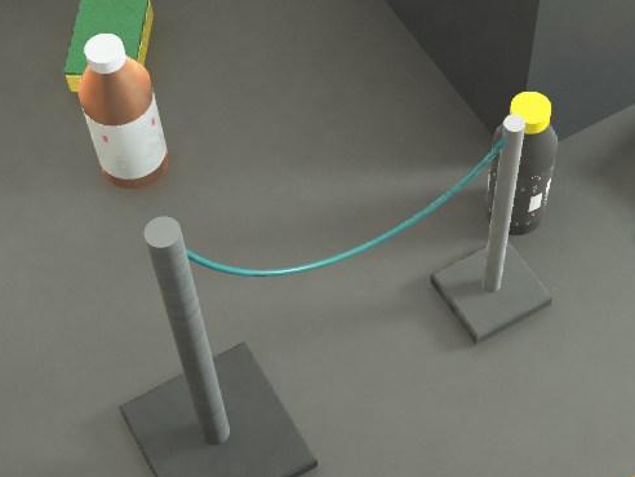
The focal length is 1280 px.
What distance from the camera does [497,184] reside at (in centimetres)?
90.0

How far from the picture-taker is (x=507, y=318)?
101.0 centimetres

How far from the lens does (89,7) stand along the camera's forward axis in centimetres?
118.0

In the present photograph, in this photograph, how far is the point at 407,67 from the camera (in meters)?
1.166

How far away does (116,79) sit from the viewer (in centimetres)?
100.5

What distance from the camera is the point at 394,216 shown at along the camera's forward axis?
1082 millimetres

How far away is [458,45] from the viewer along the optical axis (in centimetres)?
110.0

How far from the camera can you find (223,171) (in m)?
1.114
